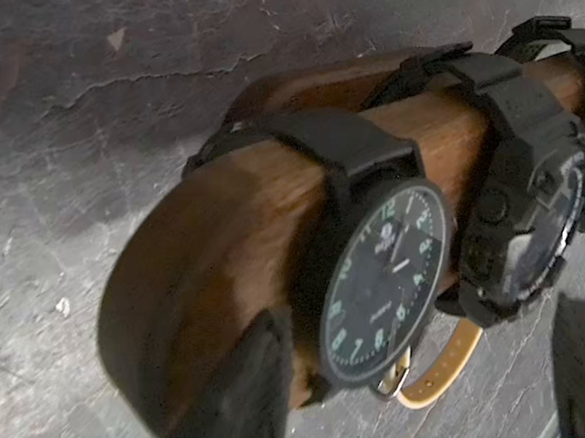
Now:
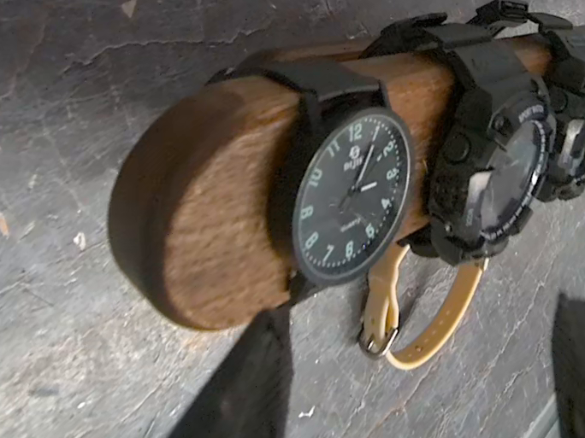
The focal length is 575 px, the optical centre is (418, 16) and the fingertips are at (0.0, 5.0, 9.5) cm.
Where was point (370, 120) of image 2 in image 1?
[404, 194]
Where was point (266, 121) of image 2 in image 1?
[287, 208]
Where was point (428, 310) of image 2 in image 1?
[437, 338]
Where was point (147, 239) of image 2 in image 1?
[147, 370]
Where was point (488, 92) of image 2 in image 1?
[527, 142]
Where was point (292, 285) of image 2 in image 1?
[313, 384]
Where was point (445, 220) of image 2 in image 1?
[477, 285]
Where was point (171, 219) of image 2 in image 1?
[176, 343]
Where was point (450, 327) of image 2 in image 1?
[461, 360]
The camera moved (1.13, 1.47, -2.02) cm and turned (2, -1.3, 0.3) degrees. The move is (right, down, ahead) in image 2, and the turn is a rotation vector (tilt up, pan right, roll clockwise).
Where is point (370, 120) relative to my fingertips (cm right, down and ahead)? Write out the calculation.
In image 1: (404, 194)
Lens distortion: small
Without the rotation = (404, 194) rotated by (-2, 1.3, -0.3) degrees = (418, 216)
Shift in y = 216 - 120 = 96 px
Pixels from centre = 216 - 16 = 200 px
Depth = (focal length * move down - pixels from centre * move ahead) / shift = (575 * 1.47 - 200 * (-2.02)) / 96 = (845.25 - (-404)) / 96 = 1249.25 / 96 = 13.0 cm
Right of the camera: about -1.1 cm
Down from the camera: about 2.2 cm
Offset = (right, down, depth) - fingertips = (-1.1, 2.2, 13.0) - (0.0, 5.0, 9.5) = (-1.1, -2.8, 3.5) cm
Between the fingers? no
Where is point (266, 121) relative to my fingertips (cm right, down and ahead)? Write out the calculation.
In image 1: (287, 208)
Lens distortion: small
Without the rotation = (287, 208) rotated by (-2, 1.3, -0.3) degrees = (300, 230)
Shift in y = 230 - 121 = 109 px
Pixels from centre = 230 - 16 = 214 px
Depth = (focal length * move down - pixels from centre * move ahead) / shift = (575 * 1.47 - 214 * (-2.02)) / 109 = (845.25 - (-432.28)) / 109 = 1277.53 / 109 = 11.7 cm
Right of the camera = (x - centre x) * depth / focal length = (266 - 418) * 11.7 / 575 = -3.1 cm
Down from the camera = (y - centre y) * depth / focal length = (121 - 16) * 11.7 / 575 = 2.1 cm
Offset = (right, down, depth) - fingertips = (-3.1, 2.1, 11.7) - (0.0, 5.0, 9.5) = (-3.1, -2.9, 2.2) cm
Between the fingers? no
